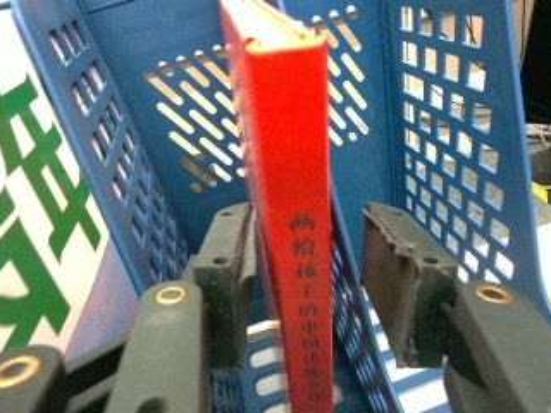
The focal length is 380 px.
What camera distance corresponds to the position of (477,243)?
222 mm

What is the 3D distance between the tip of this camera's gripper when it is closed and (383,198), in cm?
19.6

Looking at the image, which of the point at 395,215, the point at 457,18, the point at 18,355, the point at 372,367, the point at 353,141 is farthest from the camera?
the point at 353,141

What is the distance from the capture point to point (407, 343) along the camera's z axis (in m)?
0.079

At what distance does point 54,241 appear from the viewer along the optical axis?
0.103m

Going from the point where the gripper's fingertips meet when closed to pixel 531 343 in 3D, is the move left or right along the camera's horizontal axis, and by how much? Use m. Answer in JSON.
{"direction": "right", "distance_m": 0.029}

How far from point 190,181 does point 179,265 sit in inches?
2.48

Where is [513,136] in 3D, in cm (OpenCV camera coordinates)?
(10.0, -2.9, 15.5)

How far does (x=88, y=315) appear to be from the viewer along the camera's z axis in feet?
0.358

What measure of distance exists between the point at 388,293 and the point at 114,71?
19.3 cm

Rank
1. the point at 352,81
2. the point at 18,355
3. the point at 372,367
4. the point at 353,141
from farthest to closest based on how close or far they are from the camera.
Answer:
the point at 353,141, the point at 352,81, the point at 372,367, the point at 18,355

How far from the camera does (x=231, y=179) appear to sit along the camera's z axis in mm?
260

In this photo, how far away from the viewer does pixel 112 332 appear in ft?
0.390

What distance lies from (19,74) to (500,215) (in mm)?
203

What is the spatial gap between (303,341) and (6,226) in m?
0.073

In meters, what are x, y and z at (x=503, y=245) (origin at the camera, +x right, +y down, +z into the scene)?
(0.115, 0.019, 0.186)

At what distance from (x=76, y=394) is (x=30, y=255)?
0.045 metres

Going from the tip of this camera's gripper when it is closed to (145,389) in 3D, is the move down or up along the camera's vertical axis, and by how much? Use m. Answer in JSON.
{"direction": "down", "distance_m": 0.017}

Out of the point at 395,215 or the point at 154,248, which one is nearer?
the point at 395,215

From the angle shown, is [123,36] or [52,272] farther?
[123,36]

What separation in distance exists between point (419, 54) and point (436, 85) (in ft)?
0.067

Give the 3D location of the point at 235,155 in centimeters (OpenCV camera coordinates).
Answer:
(-2.7, -3.4, 25.1)

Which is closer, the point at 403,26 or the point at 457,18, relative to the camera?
the point at 457,18

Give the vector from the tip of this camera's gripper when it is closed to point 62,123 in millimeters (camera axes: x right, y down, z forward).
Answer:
(-83, -36, 13)

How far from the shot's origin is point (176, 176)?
9.81 inches

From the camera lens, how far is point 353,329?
0.667ft

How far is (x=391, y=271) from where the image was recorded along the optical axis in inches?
3.40
